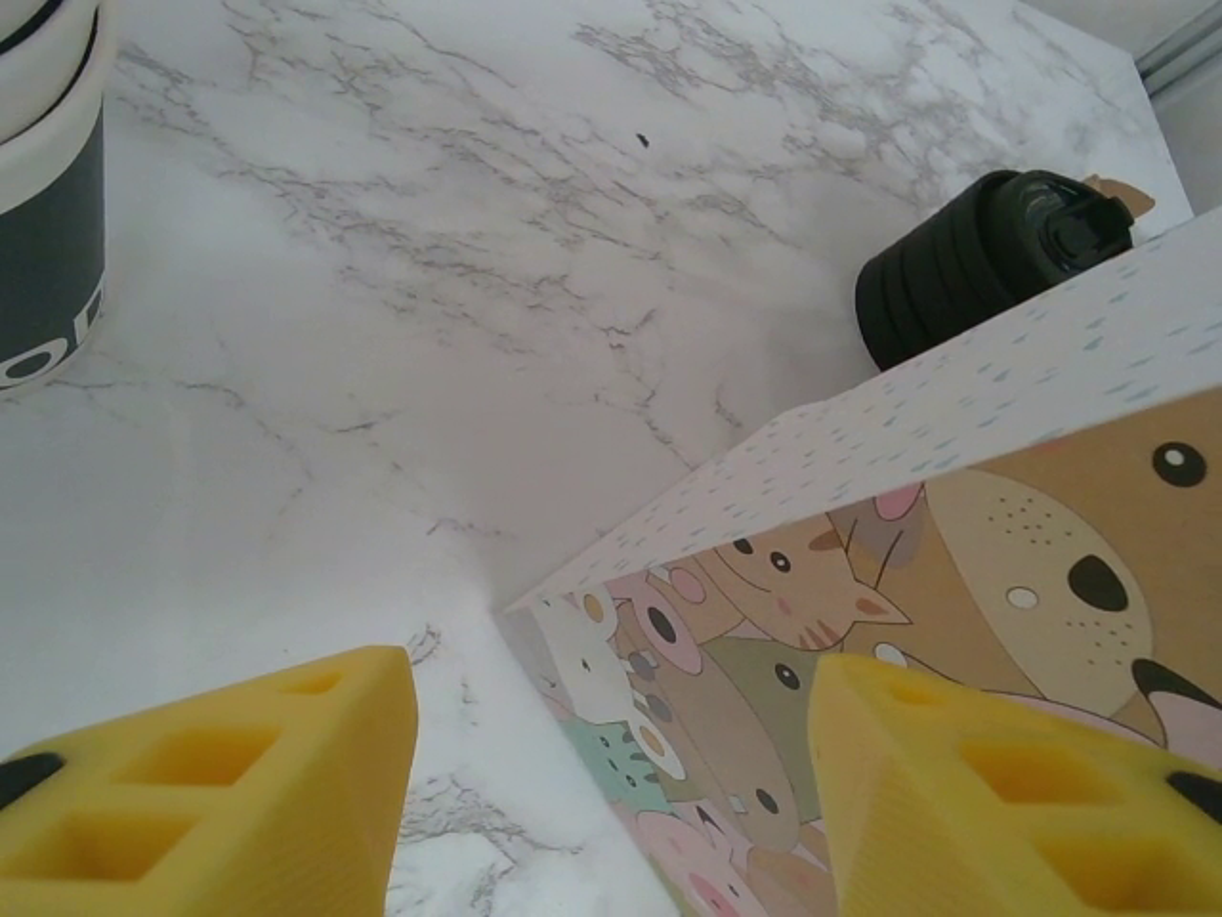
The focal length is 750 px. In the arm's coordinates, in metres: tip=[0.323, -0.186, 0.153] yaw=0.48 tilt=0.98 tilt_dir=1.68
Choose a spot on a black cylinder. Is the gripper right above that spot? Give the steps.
Black cylinder: at (974, 258)
Spot straight below the gripper: (381, 717)
Gap right in the image: about 0.202 m
Gap up in the image: about 0.181 m
Image right, in the arm's axes = (cos(yaw), sin(yaw)) = (cos(0.48), sin(0.48)) = (0.887, 0.462)
Image up, in the arm's axes = (-sin(yaw), cos(yaw)) = (-0.462, 0.887)
Move = gap right * image right + gap up * image up = 0.202 * (0.887, 0.462) + 0.181 * (-0.462, 0.887) = (0.096, 0.254) m
Target = tip + move = (0.323, -0.186) + (0.096, 0.254) = (0.419, 0.068) m
Length of the move = sqrt(0.096^2 + 0.254^2) = 0.272 m
Lined up (within 0.02 m)? 0.272 >= 0.02, so no
